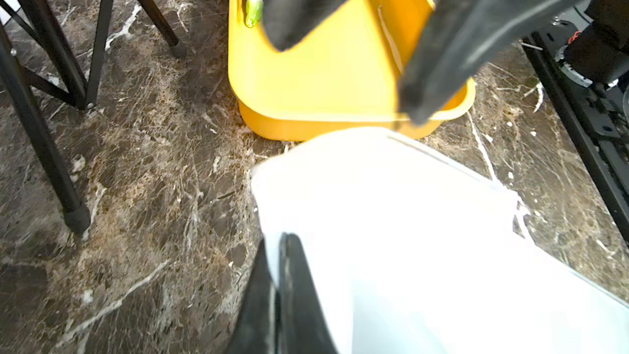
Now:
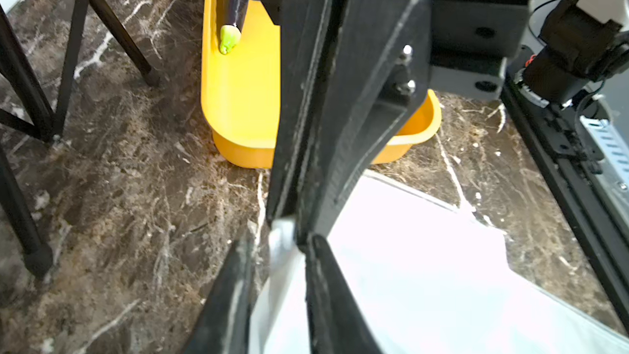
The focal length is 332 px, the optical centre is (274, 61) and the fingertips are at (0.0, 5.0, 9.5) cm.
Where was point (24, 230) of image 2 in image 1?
[64, 189]
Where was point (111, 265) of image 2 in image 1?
[144, 227]
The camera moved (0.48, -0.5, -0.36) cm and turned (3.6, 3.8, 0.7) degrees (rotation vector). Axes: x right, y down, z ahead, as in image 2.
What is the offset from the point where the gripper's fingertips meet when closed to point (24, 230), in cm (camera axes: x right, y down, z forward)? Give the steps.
In image 1: (64, 189)
Lens distortion: small
Without the rotation = (64, 189) rotated by (-3.6, -3.8, -0.7) degrees = (27, 223)
Disparity in y = 223 − 230 = -7 px, too small to triangulate
Depth ≈ 24.6 cm
Right of the camera ≈ -18.5 cm
Down from the camera ≈ 11.8 cm
From the fingertips = (right, down, depth) − fingertips = (-18.5, 11.8, 24.6) − (0.0, 5.0, 9.5) = (-18.5, 6.8, 15.1) cm
Between the fingers? no
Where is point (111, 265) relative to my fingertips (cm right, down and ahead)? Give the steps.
In image 1: (144, 227)
Lens distortion: small
Without the rotation = (144, 227) rotated by (-3.6, -3.8, -0.7) degrees = (115, 261)
Disparity in x = 115 − 111 = 4 px, too small to triangulate
Depth ≈ 28.0 cm
Right of the camera ≈ -13.7 cm
Down from the camera ≈ 16.2 cm
From the fingertips = (right, down, depth) − fingertips = (-13.7, 16.2, 28.0) − (0.0, 5.0, 9.5) = (-13.7, 11.2, 18.5) cm
Between the fingers? no
